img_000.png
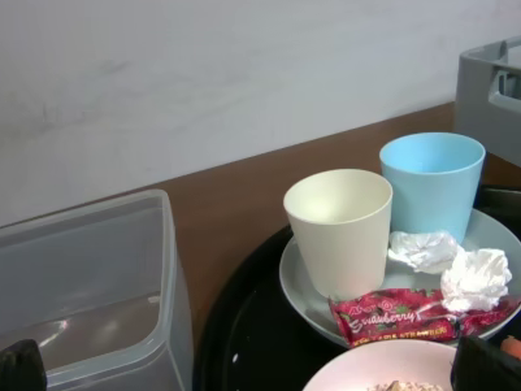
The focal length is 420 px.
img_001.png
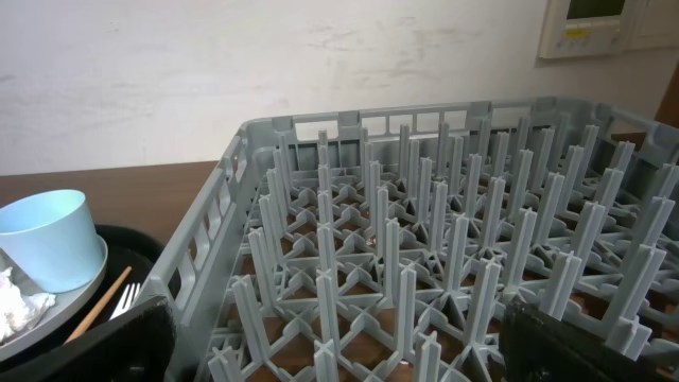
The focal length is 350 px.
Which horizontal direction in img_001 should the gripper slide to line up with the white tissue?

left

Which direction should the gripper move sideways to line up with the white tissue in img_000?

right

